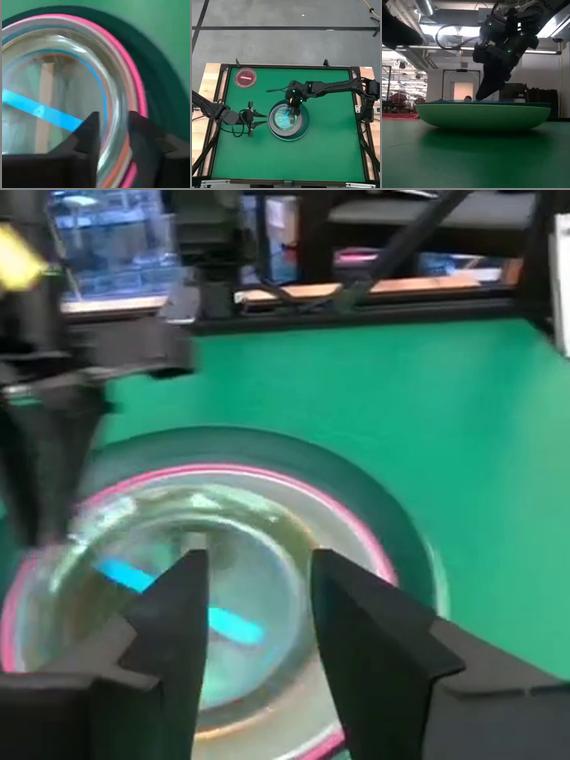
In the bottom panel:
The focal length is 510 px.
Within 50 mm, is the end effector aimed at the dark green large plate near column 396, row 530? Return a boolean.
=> False
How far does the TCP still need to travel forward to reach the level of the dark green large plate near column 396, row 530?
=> 16.6 cm.
